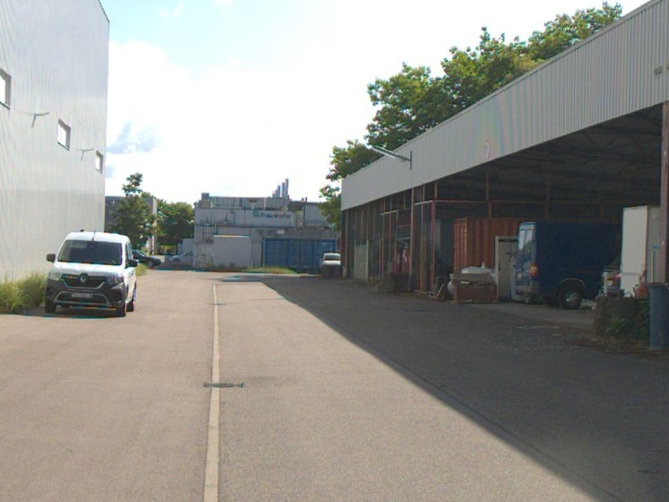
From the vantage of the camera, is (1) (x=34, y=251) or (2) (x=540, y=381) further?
(1) (x=34, y=251)

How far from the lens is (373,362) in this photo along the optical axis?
17.2 m

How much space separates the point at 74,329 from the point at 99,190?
4742cm

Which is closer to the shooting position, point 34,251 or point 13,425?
point 13,425

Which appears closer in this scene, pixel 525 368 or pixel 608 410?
pixel 608 410

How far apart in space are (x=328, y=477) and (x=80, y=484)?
5.61 ft

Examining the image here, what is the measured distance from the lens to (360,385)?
14296 millimetres

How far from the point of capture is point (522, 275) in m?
34.6

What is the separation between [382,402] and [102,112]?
59895 millimetres

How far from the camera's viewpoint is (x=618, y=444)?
9.95 meters

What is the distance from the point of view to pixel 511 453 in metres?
9.41

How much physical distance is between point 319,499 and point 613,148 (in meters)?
37.4

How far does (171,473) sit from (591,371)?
338 inches

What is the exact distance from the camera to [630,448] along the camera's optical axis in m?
9.70

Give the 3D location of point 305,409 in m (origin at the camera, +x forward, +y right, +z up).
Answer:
(12.15, -0.29, -1.51)

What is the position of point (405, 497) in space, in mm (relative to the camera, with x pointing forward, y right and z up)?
(7825, 451, -1497)

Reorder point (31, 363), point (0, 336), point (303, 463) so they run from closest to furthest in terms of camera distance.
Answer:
point (303, 463) → point (31, 363) → point (0, 336)

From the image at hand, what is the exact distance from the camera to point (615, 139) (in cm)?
4098

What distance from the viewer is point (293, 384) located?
14.7m

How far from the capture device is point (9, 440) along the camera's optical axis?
9.52 m

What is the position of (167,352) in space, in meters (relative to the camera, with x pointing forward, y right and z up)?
(18.76, -2.59, -1.51)

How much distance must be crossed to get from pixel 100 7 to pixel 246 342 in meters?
49.3

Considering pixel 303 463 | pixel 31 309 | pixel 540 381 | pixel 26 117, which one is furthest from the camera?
pixel 26 117
